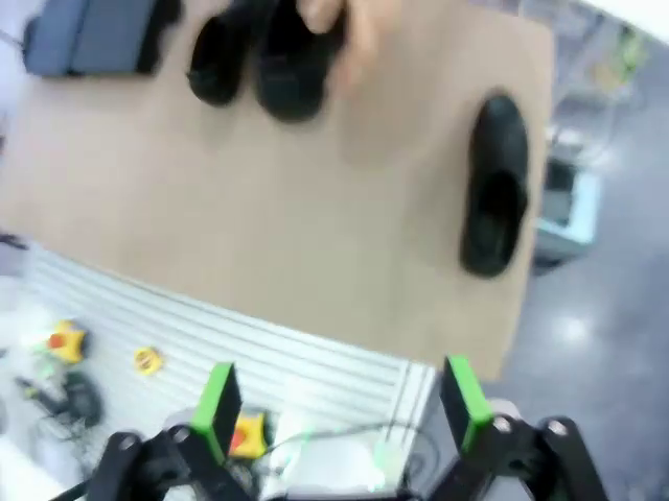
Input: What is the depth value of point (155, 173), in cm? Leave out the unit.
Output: 59.0
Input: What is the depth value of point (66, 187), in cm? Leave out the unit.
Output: 63.1
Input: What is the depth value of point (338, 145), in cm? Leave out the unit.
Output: 53.8
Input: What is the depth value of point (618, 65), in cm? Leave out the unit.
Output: 105.0
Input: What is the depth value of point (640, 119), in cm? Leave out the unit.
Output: 127.5
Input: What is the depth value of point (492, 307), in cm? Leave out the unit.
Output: 48.8
